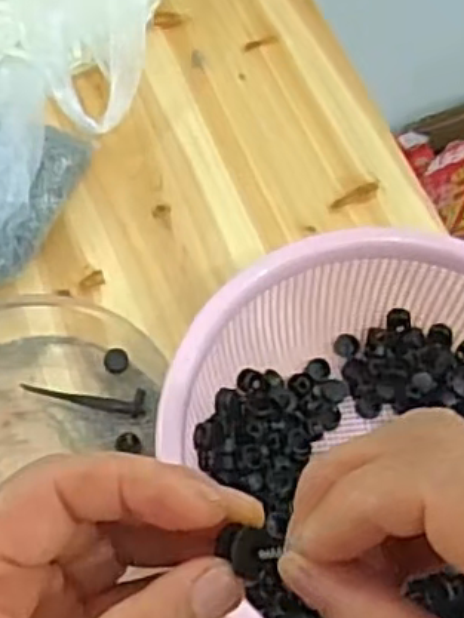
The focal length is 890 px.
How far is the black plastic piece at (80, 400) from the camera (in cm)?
60.6
